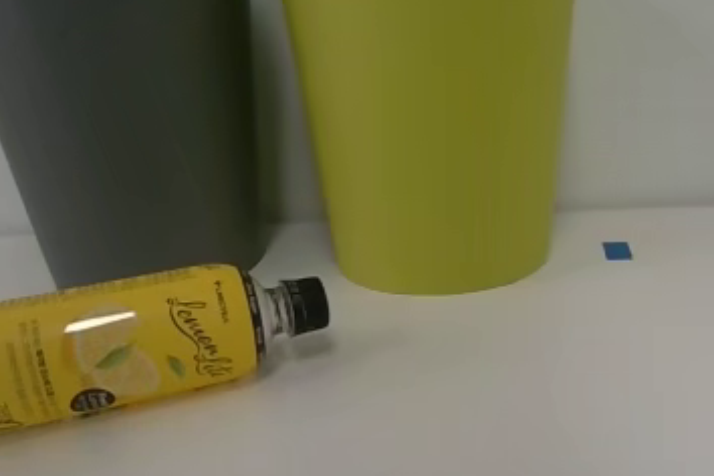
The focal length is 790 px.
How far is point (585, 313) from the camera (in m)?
0.497
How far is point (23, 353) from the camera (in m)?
0.371
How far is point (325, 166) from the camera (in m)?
0.537
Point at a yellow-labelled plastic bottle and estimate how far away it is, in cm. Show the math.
Position in the image: (9, 364)
Edges: (119, 282), (141, 401)
Size in the image = sqrt((141 - 119)**2 + (401 - 282)**2) = 121 px
Real size ~ 6.1 cm
Distance from the camera = focal length * real size / size in the image = 790 * 6.1 / 121 = 39.8 cm
